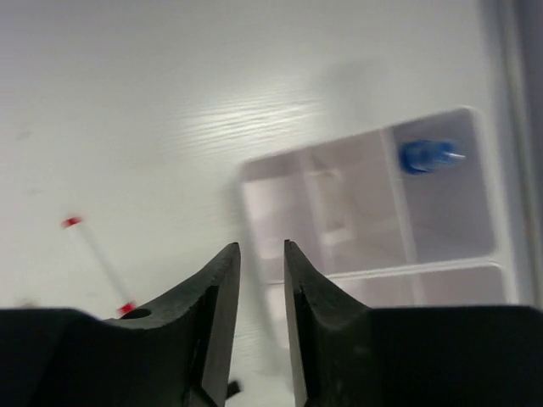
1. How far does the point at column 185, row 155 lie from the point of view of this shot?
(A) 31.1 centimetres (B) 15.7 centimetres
A
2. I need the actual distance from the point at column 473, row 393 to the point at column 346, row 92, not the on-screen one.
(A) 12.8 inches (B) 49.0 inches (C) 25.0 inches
A
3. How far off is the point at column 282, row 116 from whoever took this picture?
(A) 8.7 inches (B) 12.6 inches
B
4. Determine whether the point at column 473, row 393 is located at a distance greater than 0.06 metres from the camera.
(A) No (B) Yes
A
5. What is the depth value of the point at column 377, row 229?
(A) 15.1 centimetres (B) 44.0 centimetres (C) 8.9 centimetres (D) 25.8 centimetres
D
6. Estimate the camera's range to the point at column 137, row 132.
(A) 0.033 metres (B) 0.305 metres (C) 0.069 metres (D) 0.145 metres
B
